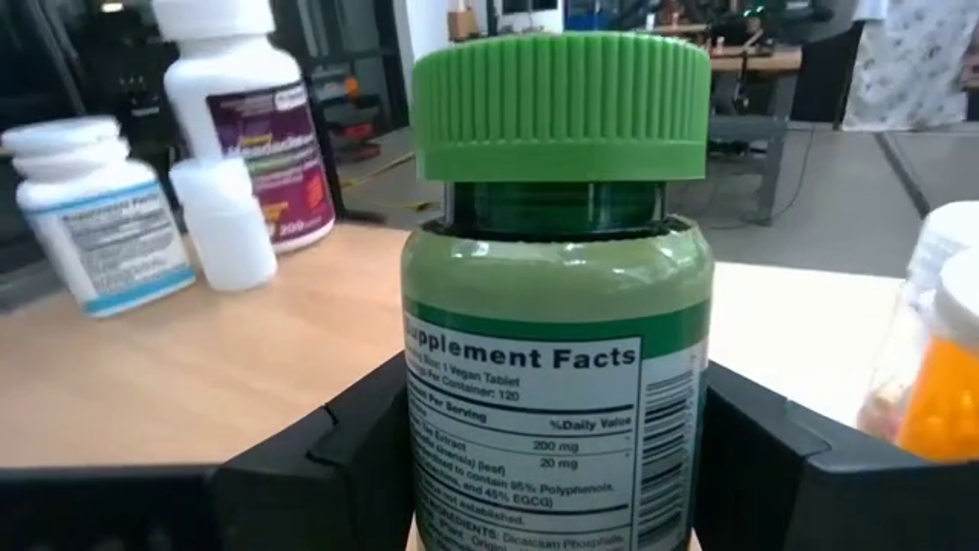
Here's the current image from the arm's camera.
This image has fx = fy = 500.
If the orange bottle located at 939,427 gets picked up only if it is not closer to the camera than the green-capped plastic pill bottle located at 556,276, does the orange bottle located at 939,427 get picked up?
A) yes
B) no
A
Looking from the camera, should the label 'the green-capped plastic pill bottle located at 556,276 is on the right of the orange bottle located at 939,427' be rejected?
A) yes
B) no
A
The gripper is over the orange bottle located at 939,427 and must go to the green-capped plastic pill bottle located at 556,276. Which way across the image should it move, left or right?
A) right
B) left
B
